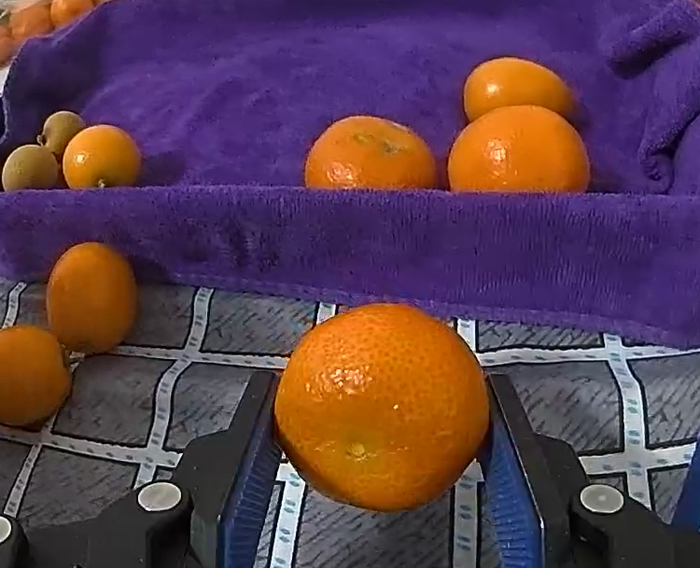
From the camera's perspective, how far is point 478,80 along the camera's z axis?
7.98 inches

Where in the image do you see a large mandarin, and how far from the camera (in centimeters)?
[371,449], 9.6 centimeters

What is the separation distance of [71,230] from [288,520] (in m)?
0.122

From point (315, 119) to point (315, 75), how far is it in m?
0.044

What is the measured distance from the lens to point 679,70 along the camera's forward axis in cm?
16.0

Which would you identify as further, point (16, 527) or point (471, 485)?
point (471, 485)

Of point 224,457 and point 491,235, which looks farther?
point 491,235

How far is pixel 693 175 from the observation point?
15.1 centimetres

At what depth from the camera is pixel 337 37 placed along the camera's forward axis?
0.979 feet

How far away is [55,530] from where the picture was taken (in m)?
0.074

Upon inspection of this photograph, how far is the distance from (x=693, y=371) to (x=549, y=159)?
0.071m

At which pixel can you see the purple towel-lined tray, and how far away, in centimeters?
(464, 262), 15.6 centimeters

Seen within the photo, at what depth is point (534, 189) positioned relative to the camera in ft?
0.493

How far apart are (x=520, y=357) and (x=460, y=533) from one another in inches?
2.04

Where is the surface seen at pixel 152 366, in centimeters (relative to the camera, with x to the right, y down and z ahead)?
(-6.1, 2.6, 17.1)

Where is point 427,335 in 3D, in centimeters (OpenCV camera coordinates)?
(1.4, 0.9, 10.4)

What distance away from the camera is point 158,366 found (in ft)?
0.559

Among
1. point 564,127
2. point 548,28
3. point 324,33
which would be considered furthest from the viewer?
point 324,33

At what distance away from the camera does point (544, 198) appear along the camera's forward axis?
14.3cm
